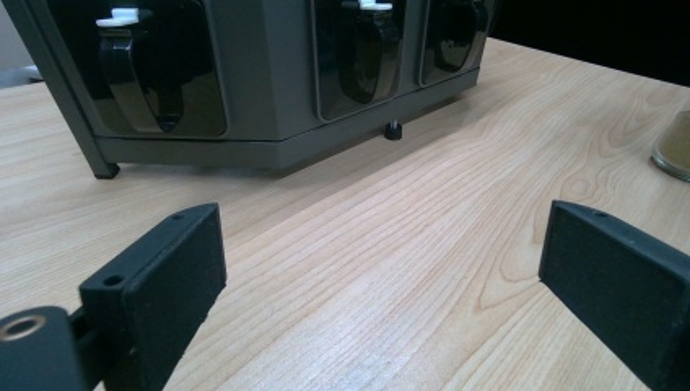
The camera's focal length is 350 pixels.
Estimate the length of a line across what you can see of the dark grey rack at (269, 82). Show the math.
Actual size ≈ 35.5 cm
Edges: (49, 89), (466, 89)
Apparent size = 466 − 49 = 417 px
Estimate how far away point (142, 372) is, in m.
0.06
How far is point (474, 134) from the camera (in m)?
0.35
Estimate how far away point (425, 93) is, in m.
0.33
